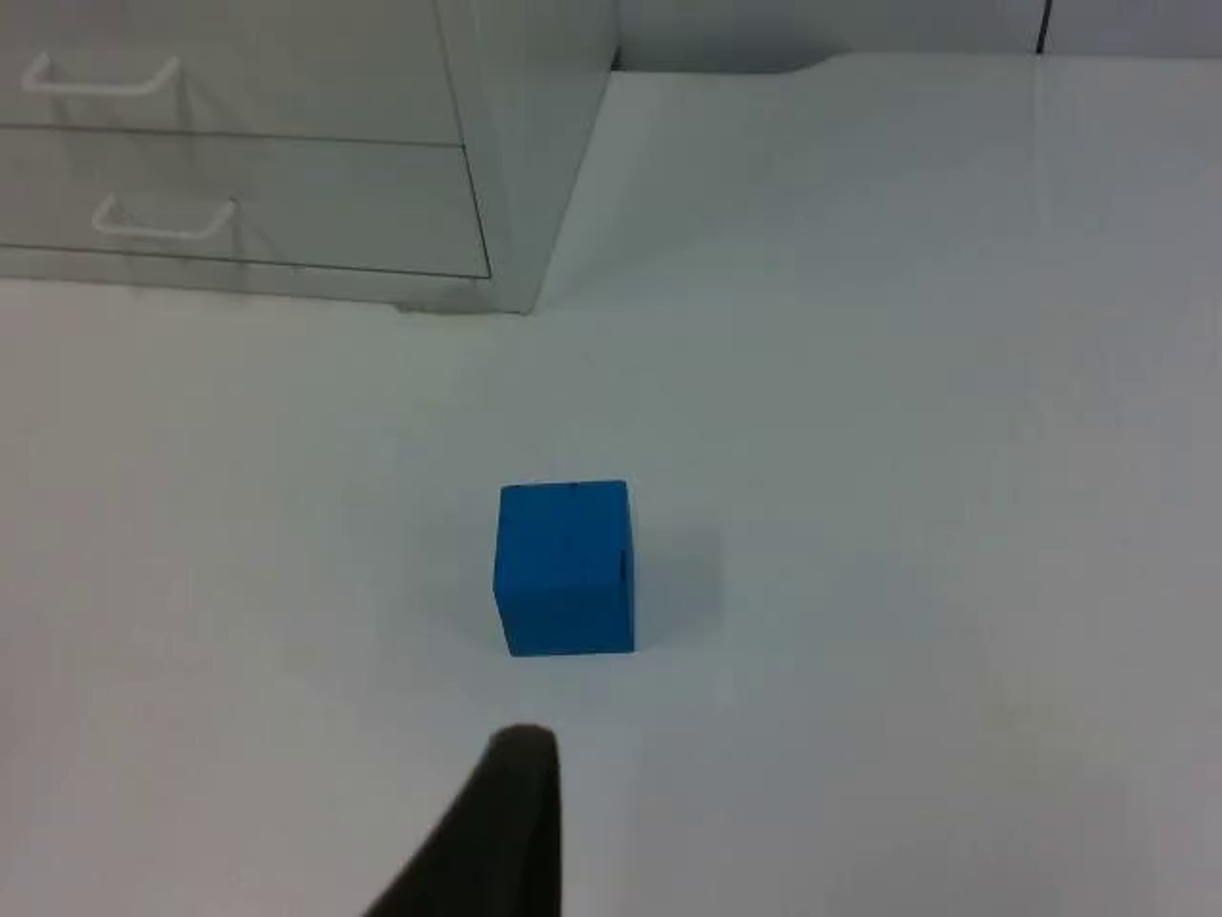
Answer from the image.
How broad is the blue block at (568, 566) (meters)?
Roughly 0.051 meters.
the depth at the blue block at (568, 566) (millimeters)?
418 millimeters.
